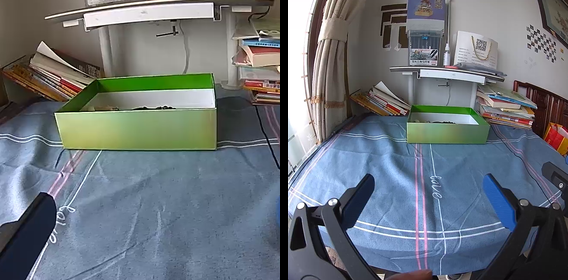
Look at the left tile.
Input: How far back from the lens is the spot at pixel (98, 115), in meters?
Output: I'd estimate 0.427 m.
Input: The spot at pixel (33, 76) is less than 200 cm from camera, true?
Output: yes
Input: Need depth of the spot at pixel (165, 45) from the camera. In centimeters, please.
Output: The spot at pixel (165, 45) sits about 73.0 cm away.
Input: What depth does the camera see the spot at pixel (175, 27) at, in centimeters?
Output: 65.8 cm or so.
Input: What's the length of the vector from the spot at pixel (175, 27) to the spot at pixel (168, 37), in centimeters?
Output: I'd say 5.8 cm.
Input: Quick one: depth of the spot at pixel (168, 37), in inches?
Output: 28.2 in.
